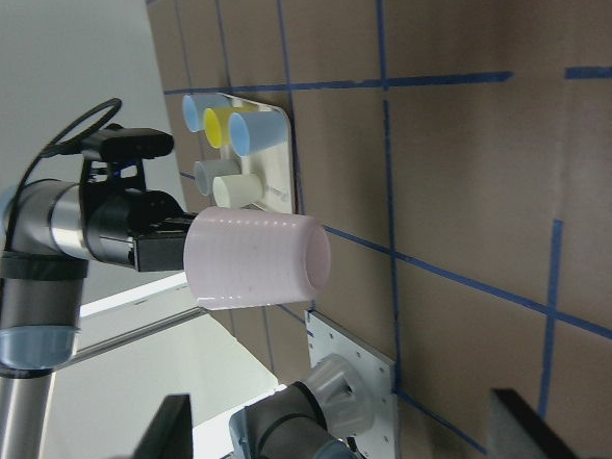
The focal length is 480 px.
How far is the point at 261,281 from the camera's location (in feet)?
1.132

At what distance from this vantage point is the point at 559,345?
491 millimetres

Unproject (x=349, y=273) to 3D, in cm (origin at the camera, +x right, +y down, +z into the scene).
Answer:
(6.7, 6.8, 75.0)

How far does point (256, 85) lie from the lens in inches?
31.72

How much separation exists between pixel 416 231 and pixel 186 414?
49.9cm

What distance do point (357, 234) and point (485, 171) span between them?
0.242 meters

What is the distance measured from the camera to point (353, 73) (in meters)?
0.611

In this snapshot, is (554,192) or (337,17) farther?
(337,17)

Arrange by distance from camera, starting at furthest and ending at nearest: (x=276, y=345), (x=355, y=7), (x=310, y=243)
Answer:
1. (x=276, y=345)
2. (x=355, y=7)
3. (x=310, y=243)

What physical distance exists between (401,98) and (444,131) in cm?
7.0

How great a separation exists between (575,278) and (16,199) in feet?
1.706

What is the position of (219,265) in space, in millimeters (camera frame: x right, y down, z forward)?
(-63, 26, 350)

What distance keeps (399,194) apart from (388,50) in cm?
17.1

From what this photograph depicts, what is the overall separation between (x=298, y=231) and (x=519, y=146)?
0.822 feet

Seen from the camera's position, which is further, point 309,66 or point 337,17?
point 309,66

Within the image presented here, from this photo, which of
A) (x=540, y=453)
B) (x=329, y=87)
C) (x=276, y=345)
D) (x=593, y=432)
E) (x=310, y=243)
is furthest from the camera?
(x=276, y=345)

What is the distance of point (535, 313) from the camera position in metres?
0.502

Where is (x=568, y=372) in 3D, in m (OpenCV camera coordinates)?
(0.266, 0.144, 0.492)

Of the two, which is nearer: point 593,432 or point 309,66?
point 593,432

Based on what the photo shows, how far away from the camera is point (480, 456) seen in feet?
2.081

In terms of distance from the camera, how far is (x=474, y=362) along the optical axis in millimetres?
594

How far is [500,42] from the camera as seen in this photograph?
445 millimetres

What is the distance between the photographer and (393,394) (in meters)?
0.744
